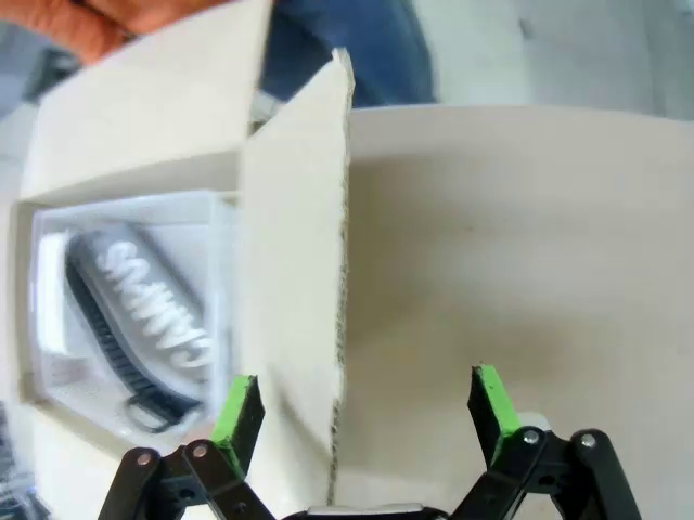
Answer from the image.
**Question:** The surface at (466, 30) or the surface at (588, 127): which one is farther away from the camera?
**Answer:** the surface at (466, 30)

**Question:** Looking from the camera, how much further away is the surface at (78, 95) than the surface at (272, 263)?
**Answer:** about 152 millimeters

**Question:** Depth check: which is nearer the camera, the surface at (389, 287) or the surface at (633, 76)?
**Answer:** the surface at (389, 287)

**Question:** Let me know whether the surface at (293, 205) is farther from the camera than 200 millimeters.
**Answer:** no

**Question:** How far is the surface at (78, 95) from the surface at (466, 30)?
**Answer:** about 1180 millimeters

